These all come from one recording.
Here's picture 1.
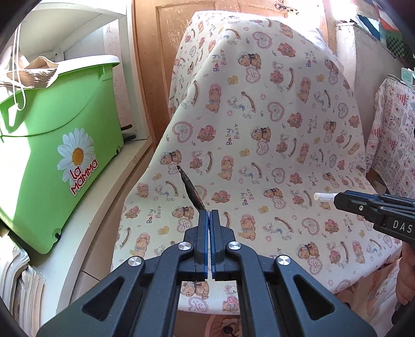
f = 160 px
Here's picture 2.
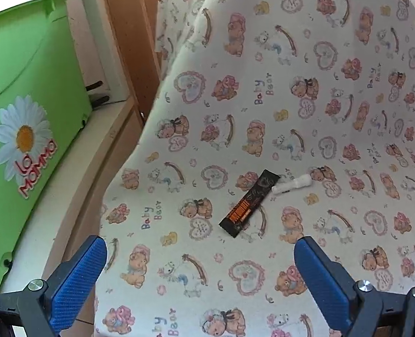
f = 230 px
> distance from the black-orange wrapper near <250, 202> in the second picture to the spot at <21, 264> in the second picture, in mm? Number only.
288
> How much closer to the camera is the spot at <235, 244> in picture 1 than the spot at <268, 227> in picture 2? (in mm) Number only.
146
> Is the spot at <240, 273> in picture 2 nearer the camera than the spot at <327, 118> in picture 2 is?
yes
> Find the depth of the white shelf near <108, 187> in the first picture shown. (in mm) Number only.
295
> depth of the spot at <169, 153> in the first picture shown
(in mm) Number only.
252
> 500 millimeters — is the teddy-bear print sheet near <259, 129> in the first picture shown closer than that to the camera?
yes
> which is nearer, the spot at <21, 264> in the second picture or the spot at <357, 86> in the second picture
spot at <21, 264> in the second picture
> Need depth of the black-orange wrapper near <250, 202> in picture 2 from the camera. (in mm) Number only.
241
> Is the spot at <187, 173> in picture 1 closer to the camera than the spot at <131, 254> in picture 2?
no
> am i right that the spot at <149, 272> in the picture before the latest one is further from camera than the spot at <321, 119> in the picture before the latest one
no
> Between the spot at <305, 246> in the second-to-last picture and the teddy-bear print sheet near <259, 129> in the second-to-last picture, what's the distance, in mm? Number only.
208
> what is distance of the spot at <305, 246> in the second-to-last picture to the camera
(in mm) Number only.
185
